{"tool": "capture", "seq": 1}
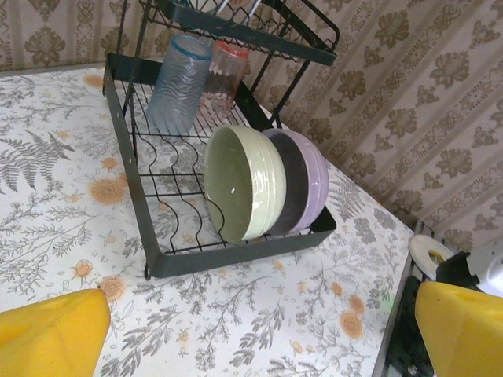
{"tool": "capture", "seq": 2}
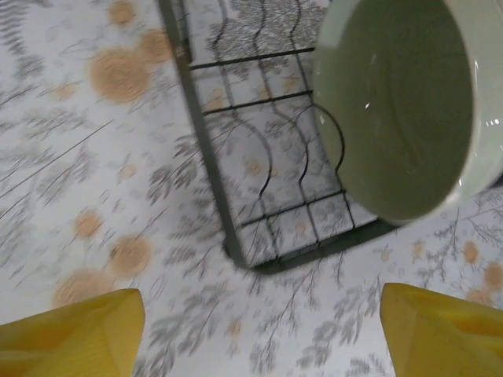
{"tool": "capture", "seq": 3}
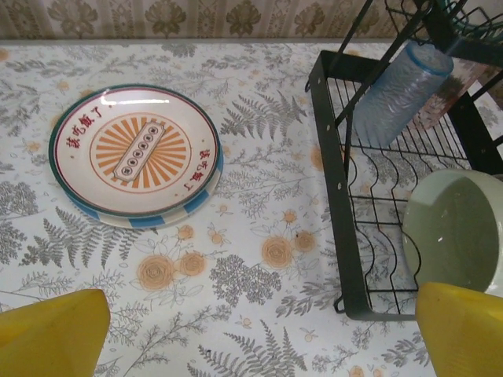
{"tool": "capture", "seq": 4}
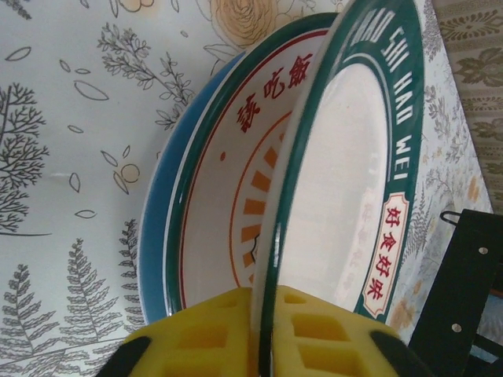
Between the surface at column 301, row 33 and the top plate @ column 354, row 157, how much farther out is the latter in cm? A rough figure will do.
5 centimeters.
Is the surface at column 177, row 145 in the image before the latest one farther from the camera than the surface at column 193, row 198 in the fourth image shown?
Yes.
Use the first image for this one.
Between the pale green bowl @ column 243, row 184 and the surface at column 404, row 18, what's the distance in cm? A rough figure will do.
49 centimeters.
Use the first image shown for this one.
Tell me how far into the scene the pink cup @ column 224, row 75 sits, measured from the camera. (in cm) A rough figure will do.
55 centimeters.
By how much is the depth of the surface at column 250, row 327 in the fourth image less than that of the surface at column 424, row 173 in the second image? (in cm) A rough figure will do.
13 centimeters.
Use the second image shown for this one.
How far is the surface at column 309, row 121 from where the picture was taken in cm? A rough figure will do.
29 centimeters.
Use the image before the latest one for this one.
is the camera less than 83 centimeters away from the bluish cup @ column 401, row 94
Yes.
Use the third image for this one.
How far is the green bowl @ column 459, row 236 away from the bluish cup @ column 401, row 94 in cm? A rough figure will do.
19 centimeters.
